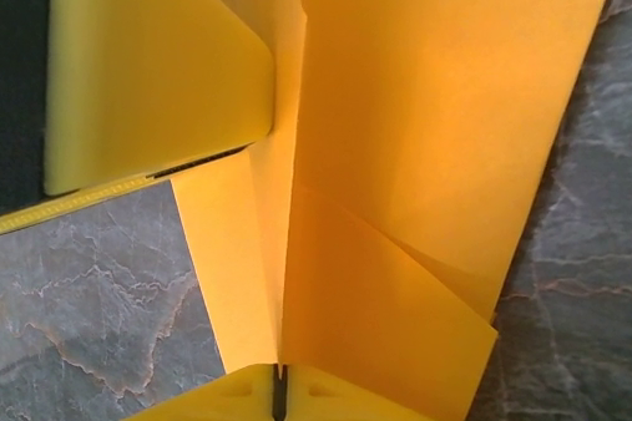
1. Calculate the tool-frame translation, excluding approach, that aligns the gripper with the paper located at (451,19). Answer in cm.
Right: 2.7cm, up: 6.5cm.
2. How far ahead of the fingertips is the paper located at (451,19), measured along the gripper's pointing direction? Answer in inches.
0.7in.
